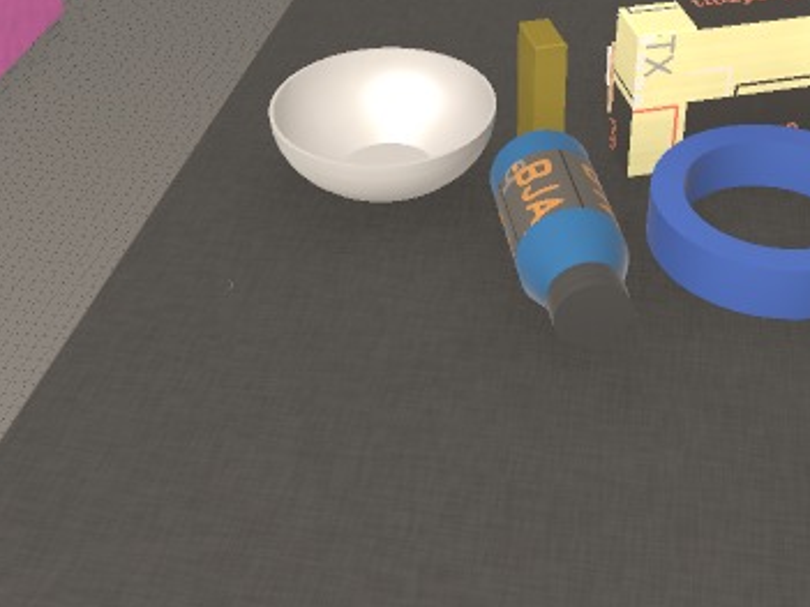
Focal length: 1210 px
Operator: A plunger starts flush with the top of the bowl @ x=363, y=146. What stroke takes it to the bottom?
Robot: 3.6 cm.
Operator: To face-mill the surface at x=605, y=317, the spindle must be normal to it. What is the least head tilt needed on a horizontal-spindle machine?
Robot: 0°.
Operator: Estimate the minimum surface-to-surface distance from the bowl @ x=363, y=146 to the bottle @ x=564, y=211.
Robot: 0.9 cm.
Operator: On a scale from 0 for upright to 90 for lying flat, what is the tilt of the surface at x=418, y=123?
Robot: 53°.
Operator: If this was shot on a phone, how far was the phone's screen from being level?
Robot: 49°.
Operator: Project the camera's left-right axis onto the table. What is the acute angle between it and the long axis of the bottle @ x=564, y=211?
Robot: 83°.
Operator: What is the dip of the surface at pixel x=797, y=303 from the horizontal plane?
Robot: 90°.
